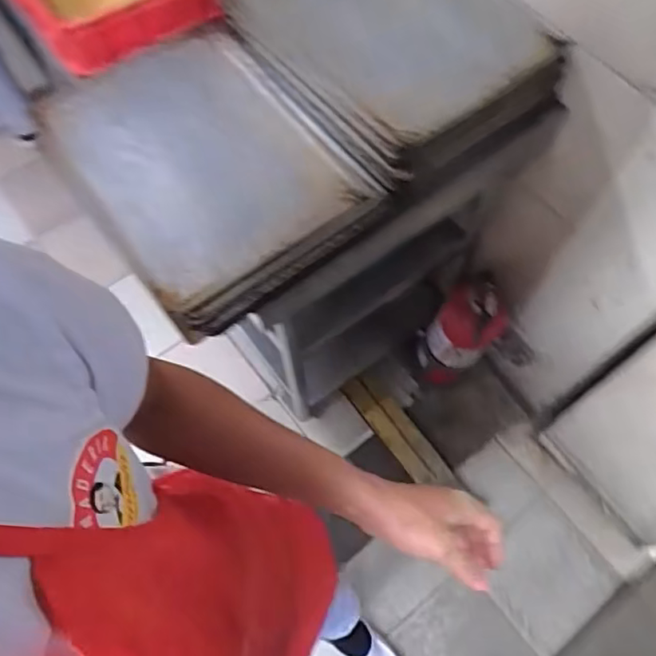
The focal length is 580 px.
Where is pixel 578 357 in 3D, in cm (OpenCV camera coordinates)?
(56.2, 6.5, 129.0)

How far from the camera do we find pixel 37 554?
0.783ft

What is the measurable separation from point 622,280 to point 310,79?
0.666m

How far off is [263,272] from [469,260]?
628mm

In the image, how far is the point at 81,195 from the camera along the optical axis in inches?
36.29

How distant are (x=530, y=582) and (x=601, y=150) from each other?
1.063 meters

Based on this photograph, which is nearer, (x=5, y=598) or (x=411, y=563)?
(x=5, y=598)

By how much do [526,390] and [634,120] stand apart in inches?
29.59

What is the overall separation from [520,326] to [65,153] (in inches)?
40.59

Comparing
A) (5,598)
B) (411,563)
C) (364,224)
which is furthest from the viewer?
(411,563)

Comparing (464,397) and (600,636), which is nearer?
(600,636)

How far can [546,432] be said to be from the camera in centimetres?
145.0

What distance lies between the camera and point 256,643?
0.546 m

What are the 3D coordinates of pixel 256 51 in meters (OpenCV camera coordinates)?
(-0.123, -0.475, 0.991)

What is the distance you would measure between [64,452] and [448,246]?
1.095 meters

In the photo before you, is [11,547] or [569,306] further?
[569,306]

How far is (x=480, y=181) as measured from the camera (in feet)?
2.958

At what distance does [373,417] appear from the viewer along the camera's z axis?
4.952ft

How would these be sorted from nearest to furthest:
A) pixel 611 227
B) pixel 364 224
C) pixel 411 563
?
pixel 364 224 < pixel 611 227 < pixel 411 563

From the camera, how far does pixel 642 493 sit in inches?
50.62

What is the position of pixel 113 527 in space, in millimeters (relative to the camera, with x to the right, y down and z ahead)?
(-107, 100, 289)

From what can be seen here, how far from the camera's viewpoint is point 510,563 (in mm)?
1499

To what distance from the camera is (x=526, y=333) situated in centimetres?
137.9
